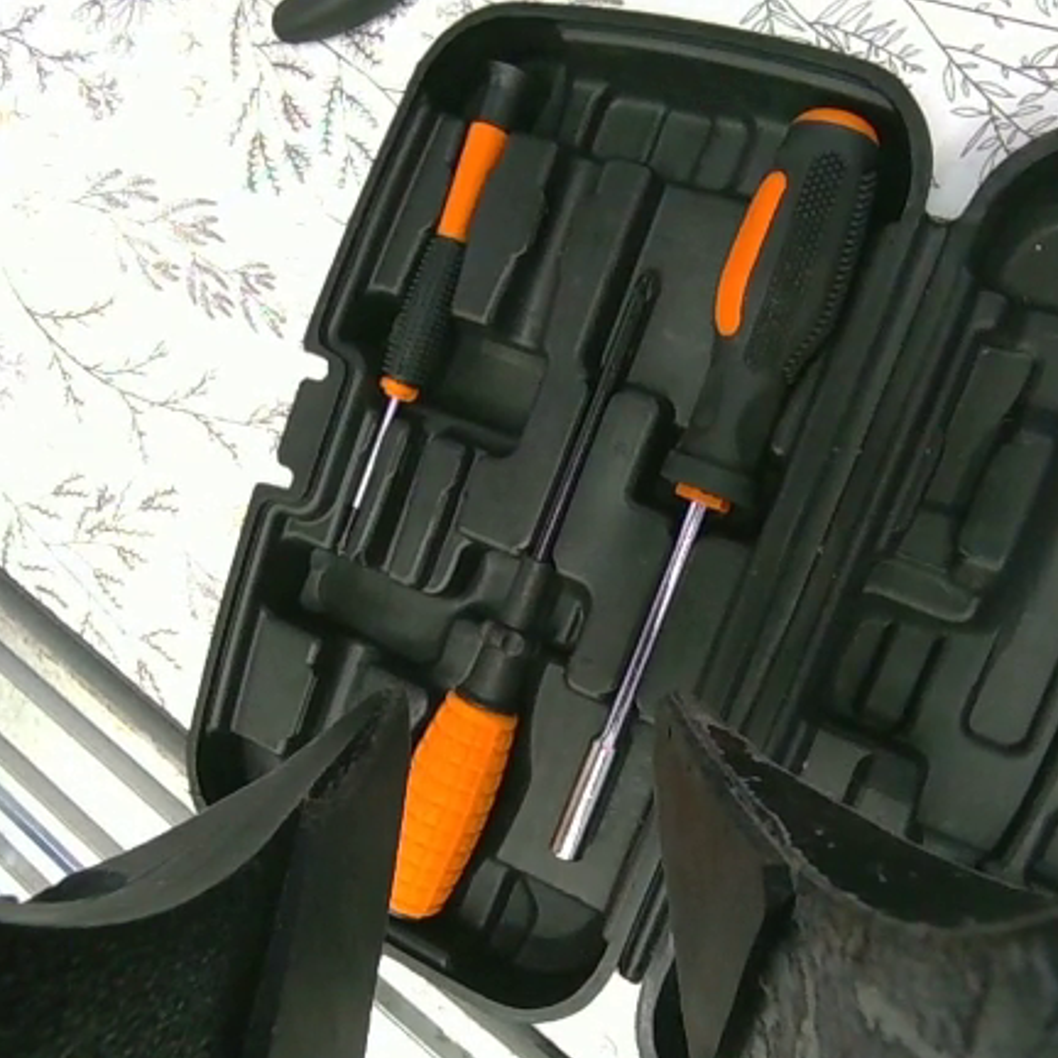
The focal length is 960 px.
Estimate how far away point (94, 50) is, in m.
0.343
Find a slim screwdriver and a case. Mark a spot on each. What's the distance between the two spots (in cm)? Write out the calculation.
Slim screwdriver: at (787, 273), depth ~ 22.5 cm
Case: at (1005, 615), depth ~ 23.0 cm
Difference in the image plane ~ 9.7 cm
Depth difference = 23.0 - 22.5 = 0.5 cm
Straight-line distance = sqrt(difference in the image plane**2 + depth difference**2) = sqrt(9.7**2 + 0.5**2) = 9.7 cm
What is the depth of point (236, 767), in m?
0.296
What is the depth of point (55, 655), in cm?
34.9
